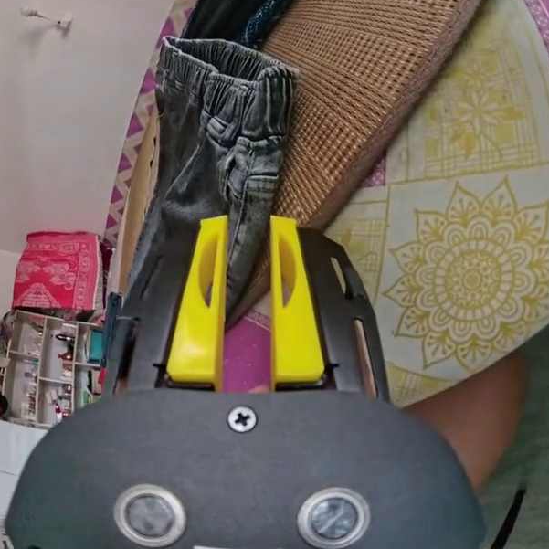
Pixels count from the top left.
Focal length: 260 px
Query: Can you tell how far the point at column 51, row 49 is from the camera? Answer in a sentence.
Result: The distance from the camera to the point at column 51, row 49 is 1.31 metres.
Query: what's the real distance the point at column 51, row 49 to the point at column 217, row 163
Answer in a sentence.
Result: The straight-line distance between the point at column 51, row 49 and the point at column 217, row 163 is 3.00 metres.
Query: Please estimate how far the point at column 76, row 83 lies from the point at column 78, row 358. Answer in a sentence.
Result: A string stretched from the point at column 76, row 83 to the point at column 78, row 358 would measure 3.80 metres.
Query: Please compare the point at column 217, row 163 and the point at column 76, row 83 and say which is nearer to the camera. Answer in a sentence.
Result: Weighing the point at column 217, row 163 against the point at column 76, row 83 for camera distance, the nearer is the point at column 217, row 163.
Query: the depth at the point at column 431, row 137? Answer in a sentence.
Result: Seen from the camera, the point at column 431, row 137 lies at a depth of 0.19 metres.
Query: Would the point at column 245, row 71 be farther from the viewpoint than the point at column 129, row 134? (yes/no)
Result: No.
